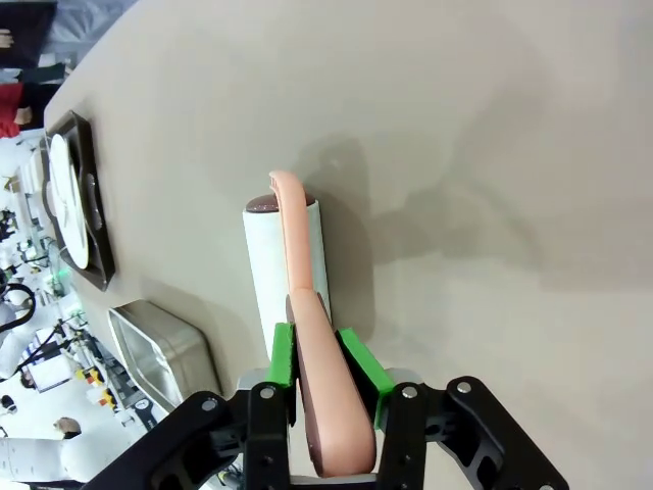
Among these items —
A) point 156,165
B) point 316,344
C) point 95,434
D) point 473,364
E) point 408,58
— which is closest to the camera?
point 316,344

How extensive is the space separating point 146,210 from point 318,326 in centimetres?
32.8

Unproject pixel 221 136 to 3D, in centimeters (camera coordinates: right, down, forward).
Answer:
(-8.3, -8.9, 26.7)

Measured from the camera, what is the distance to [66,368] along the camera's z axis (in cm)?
225.6

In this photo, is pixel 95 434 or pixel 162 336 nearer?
pixel 162 336

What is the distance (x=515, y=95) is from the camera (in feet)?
0.46

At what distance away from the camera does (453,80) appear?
0.514 feet

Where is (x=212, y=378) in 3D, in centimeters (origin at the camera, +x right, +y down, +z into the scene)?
(-13.2, 14.3, 38.7)

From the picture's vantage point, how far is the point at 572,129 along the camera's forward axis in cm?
13.0

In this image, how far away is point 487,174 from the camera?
16.2cm

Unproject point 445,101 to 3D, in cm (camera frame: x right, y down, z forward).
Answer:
(5.6, -7.3, 16.3)

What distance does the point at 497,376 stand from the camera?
0.19m

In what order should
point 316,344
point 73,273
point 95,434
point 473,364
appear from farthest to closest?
1. point 73,273
2. point 95,434
3. point 473,364
4. point 316,344

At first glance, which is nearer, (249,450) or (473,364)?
(249,450)

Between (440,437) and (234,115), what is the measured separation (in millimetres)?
242

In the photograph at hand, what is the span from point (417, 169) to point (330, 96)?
68 millimetres

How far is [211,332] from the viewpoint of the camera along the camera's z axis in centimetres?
37.1

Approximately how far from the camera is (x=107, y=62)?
1.197 ft

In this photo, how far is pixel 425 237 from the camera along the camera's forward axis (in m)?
0.19

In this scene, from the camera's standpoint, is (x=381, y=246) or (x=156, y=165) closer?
(x=381, y=246)

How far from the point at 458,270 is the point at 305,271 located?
8.1 cm

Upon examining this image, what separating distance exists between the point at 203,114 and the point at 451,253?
218 millimetres

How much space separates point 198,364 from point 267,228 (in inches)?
9.69
